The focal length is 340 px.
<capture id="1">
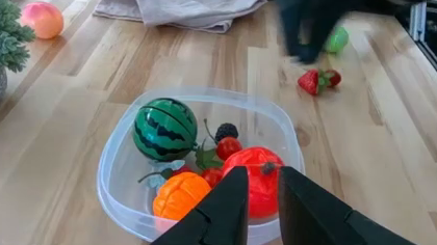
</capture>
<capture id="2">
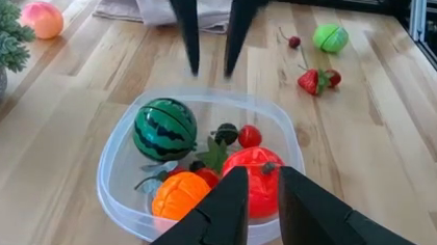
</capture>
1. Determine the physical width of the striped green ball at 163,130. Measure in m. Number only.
0.059
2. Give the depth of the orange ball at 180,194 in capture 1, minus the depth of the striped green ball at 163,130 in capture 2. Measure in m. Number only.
-0.046
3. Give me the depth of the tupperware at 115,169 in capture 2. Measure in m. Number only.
0.322
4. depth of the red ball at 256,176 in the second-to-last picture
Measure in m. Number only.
0.272
